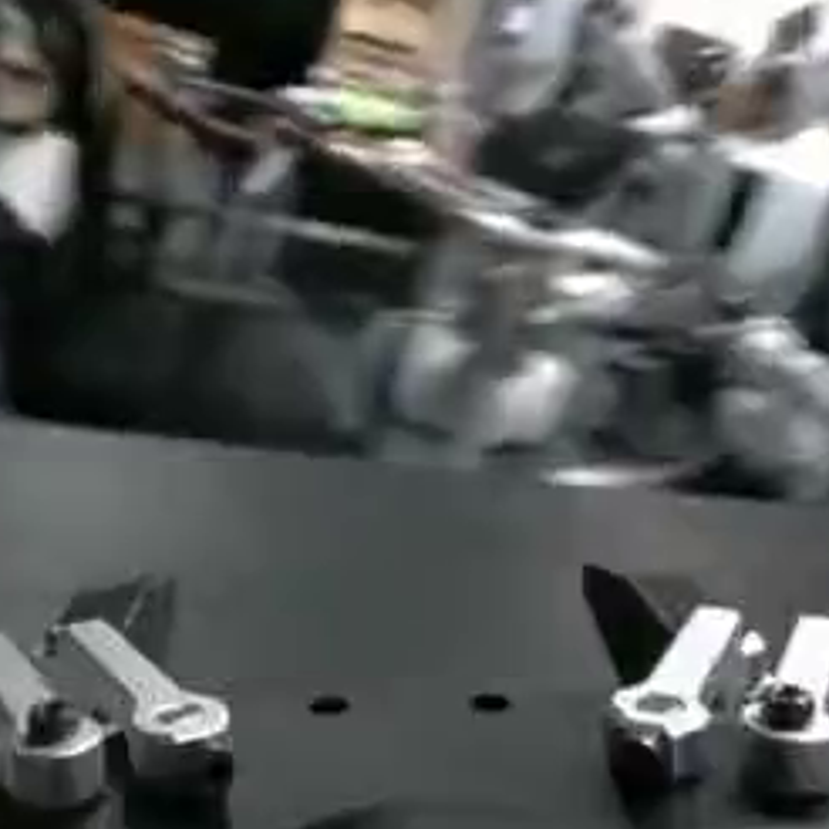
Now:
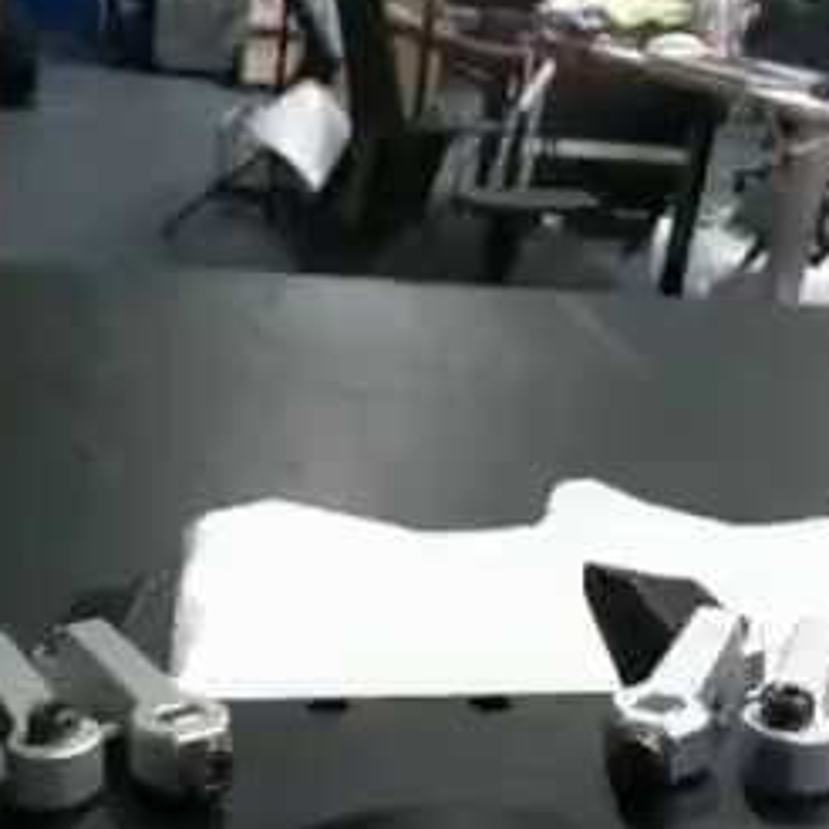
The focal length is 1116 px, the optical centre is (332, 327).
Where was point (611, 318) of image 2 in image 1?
[225, 485]
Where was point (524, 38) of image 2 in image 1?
[256, 123]
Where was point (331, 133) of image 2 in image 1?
[61, 196]
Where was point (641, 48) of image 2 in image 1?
[369, 150]
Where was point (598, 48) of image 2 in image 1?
[326, 145]
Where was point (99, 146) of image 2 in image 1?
out of view
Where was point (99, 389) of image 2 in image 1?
out of view
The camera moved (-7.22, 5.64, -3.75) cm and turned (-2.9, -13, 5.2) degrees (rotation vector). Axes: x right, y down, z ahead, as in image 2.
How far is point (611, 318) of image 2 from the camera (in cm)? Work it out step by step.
In image 1: (225, 485)
Lens distortion: small
Without the rotation = (225, 485) rotated by (2.9, 13, -5.2) degrees = (491, 426)
Parallax in x = 491 − 611 = -120 px
Pixels from centre = 491 − 332 = 159 px
Depth = (focal length × move right − pixels from centre × move ahead) / parallax = (1116 × (-7.22) − 159 × (-3.75)) / (-120) = (-8057.52 − (-596.25)) / (-120) = -7461.27 / (-120) = 62.2 cm
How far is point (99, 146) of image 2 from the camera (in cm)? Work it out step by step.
In image 1: out of view, so can't triangulate
Depth ≈ 466.1 cm
